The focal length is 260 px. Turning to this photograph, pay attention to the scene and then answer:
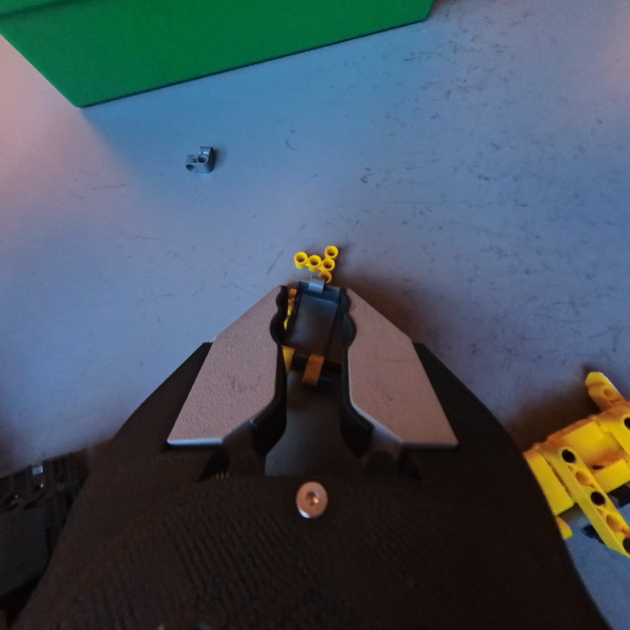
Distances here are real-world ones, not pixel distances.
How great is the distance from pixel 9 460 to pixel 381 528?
19.0cm

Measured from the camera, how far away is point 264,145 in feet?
0.582

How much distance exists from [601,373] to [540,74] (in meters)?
0.213

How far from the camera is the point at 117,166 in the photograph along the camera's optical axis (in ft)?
0.565

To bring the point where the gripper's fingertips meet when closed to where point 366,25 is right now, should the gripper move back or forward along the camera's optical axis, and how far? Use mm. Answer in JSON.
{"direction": "forward", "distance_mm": 38}

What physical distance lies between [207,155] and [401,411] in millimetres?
184

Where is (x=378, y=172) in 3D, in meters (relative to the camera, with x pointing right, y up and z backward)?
(0.042, 0.094, -0.174)

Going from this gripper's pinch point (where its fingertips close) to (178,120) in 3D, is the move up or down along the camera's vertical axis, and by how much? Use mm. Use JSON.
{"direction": "up", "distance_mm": 118}

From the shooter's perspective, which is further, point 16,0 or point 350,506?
point 16,0

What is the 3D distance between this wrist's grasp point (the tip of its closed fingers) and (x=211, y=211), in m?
0.083

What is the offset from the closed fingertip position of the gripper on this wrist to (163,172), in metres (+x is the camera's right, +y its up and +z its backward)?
(-0.098, 0.077, -0.020)

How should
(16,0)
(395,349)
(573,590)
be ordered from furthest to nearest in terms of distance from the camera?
(16,0) > (395,349) > (573,590)

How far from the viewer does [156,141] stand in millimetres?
177

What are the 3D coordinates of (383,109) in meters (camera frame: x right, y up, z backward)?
(0.048, 0.144, -0.185)

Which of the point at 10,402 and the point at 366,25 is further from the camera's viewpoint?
the point at 366,25

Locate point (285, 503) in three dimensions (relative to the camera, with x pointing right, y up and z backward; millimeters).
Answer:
(-5, -35, -49)

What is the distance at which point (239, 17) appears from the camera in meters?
0.161

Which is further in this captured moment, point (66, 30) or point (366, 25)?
point (366, 25)

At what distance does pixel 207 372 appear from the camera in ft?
0.269

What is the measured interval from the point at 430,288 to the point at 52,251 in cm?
22.6

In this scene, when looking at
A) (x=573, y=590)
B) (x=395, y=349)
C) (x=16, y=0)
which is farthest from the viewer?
(x=16, y=0)

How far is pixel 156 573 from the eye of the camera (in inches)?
1.63

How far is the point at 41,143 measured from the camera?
0.574ft

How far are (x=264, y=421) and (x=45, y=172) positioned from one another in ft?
0.736

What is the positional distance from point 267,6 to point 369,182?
120 millimetres

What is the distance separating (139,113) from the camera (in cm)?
18.2

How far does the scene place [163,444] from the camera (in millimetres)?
63
